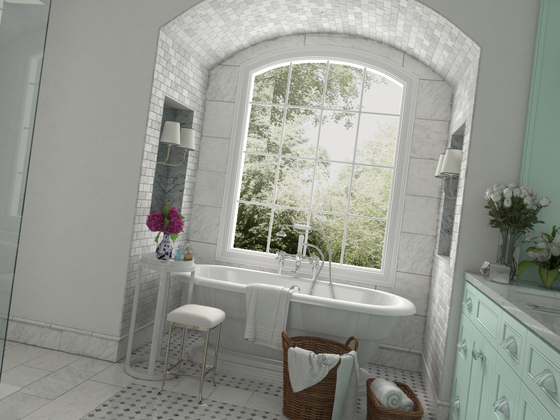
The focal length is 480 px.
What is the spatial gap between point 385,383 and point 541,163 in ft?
6.03

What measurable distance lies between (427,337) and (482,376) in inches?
71.0

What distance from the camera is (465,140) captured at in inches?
144

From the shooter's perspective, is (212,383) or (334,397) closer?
(334,397)

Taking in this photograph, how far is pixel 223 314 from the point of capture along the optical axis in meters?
3.67

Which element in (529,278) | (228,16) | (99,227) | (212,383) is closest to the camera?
(529,278)

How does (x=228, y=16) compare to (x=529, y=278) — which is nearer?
(x=529, y=278)

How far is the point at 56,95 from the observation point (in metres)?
4.13

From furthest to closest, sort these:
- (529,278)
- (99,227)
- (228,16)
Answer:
(228,16) → (99,227) → (529,278)

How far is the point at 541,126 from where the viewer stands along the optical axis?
10.9ft

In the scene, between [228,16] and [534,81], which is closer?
[534,81]

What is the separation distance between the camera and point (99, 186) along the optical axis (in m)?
4.02

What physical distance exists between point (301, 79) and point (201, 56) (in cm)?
561

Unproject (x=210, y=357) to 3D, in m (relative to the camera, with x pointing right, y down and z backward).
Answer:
(-0.58, 1.42, -4.07)

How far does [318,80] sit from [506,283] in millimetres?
7681

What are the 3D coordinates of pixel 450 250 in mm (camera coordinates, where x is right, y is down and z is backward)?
(1300, 461, -3686)

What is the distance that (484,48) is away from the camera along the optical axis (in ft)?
11.4

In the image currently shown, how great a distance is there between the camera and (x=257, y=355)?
13.2 feet

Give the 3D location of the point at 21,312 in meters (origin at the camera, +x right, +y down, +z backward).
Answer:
(-2.19, 1.04, -4.11)

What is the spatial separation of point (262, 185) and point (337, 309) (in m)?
6.61

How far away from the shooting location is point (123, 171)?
3.98m

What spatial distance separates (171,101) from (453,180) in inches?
105
